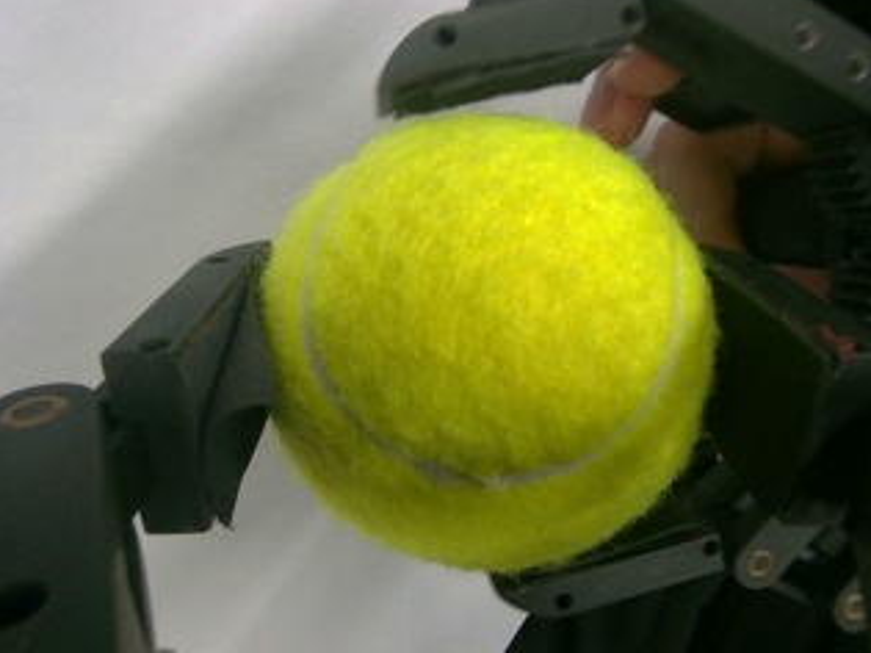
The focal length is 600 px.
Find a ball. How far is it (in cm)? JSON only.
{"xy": [485, 333], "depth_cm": 7.1}
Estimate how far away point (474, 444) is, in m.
0.073
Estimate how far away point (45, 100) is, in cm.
13.2
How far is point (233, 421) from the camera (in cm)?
8.3
